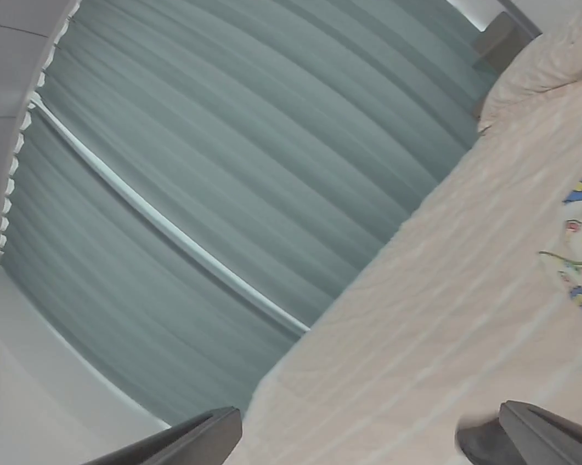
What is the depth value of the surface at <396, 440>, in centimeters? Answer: Approximately 29.1 cm
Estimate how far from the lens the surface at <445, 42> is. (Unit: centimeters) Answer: Approximately 110.8 cm
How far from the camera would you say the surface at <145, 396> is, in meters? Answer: Approximately 1.998 m
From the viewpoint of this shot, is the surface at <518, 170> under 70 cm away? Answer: Yes
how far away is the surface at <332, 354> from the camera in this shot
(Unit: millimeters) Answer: Approximately 732 mm
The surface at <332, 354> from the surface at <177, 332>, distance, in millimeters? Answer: Approximately 1383 mm
